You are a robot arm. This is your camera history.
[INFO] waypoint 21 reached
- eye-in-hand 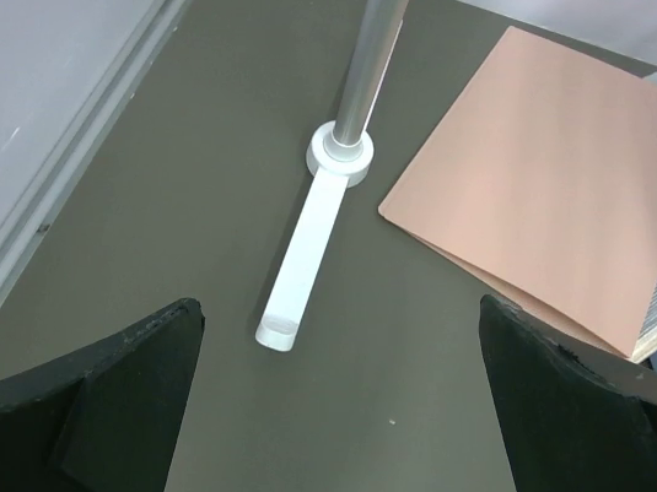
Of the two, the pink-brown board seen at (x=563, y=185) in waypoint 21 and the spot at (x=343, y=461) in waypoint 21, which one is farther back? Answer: It's the pink-brown board seen at (x=563, y=185) in waypoint 21.
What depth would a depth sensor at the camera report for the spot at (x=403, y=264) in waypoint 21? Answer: I'd estimate 16.4 inches.
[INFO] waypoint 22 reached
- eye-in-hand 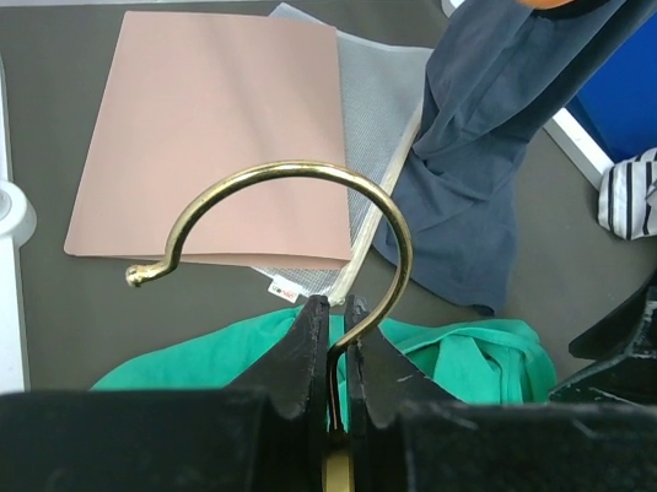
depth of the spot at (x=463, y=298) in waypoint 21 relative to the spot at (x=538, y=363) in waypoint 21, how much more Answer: About 12.1 inches further away.
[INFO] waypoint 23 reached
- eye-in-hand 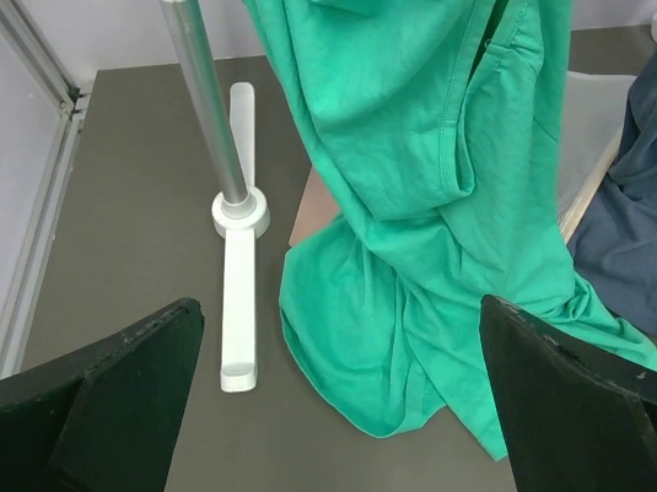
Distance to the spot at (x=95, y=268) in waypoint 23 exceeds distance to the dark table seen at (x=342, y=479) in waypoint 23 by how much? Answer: Around 4.4 inches, I think.
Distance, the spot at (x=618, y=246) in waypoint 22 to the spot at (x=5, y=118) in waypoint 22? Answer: Close to 24.9 inches.
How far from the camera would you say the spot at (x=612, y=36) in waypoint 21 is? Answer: I'd estimate 21.2 inches.
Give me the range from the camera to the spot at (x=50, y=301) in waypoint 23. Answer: The camera is 18.8 inches from the spot at (x=50, y=301) in waypoint 23.
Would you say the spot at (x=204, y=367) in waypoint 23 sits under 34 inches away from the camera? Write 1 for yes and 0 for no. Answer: 1
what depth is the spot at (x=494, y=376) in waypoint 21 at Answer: It's about 5.2 inches away.
